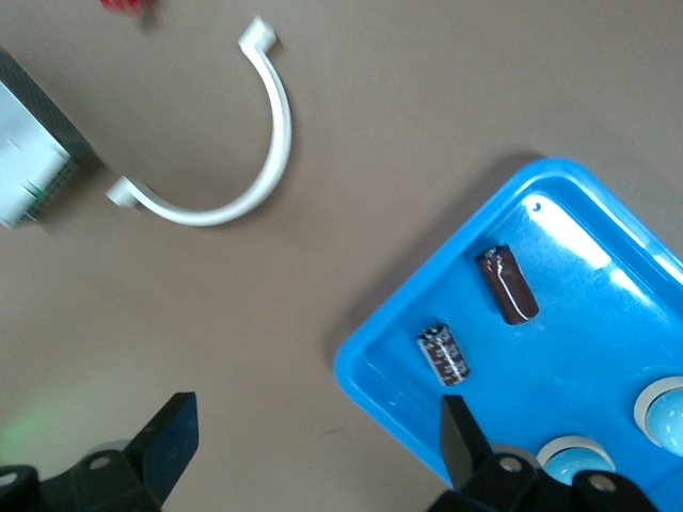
| the electrolytic capacitor at 498,267 horizontal side vs hand | right |
| lateral correction for the white curved bracket | left |
| the white curved bracket along-axis offset from fingertips (m) | 0.168 |
